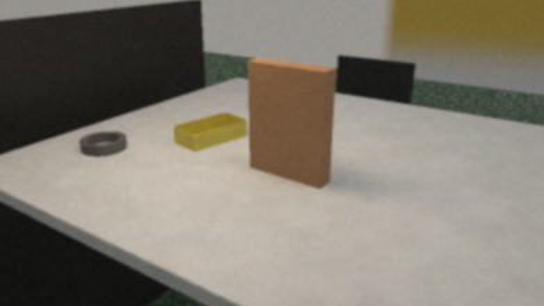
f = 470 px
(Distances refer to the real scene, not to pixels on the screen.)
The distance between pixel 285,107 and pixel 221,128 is 10.6 inches.
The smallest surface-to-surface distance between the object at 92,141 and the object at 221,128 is 4.4 inches.
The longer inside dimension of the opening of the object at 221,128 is 6.5 inches.
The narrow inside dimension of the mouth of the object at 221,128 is 3.6 inches.
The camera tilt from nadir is 68°.
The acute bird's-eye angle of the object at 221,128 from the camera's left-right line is 44°.
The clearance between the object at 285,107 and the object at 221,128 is 5.8 inches.
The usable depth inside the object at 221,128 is 1.5 inches.
